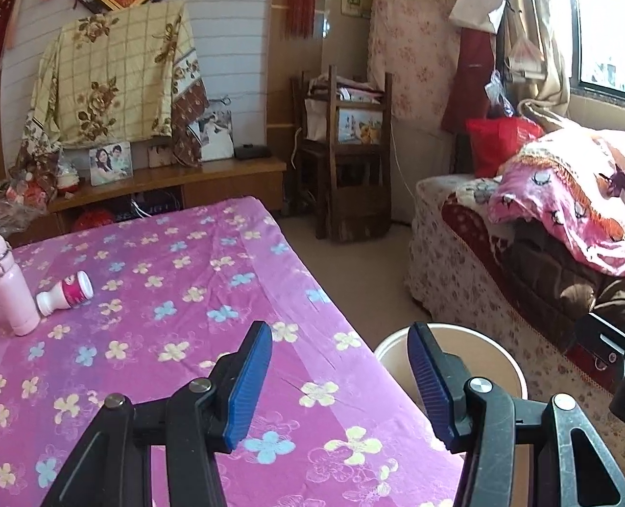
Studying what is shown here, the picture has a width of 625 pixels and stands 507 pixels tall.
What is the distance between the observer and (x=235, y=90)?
5.009ft

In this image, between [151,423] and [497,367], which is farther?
[497,367]

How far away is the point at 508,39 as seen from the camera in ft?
3.316

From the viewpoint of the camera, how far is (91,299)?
418 millimetres

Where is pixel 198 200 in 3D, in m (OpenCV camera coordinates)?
(-0.578, -0.264, 1.422)

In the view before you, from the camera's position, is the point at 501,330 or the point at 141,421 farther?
the point at 501,330

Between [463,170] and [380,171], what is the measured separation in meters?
0.477

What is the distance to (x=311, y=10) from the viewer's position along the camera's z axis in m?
1.385

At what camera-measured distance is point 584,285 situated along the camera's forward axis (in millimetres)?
452

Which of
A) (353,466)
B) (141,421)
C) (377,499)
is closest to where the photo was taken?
(141,421)

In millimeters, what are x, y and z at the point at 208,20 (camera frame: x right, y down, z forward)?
(-626, -1314, 1253)

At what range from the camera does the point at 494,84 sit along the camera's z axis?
0.982m

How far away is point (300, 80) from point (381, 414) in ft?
5.826

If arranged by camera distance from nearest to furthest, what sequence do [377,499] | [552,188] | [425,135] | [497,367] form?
[377,499]
[497,367]
[552,188]
[425,135]

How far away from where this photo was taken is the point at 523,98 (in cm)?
111.4

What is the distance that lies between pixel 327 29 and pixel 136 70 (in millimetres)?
1183

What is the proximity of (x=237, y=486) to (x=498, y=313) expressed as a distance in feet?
2.418

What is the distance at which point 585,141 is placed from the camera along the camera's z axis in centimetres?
63.3

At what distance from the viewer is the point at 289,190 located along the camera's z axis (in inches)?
73.43

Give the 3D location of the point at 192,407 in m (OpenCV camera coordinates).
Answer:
(-0.032, 0.040, 0.068)

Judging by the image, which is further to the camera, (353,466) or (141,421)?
(353,466)

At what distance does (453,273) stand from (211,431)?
91.2 cm

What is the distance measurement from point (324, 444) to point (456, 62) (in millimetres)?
1792
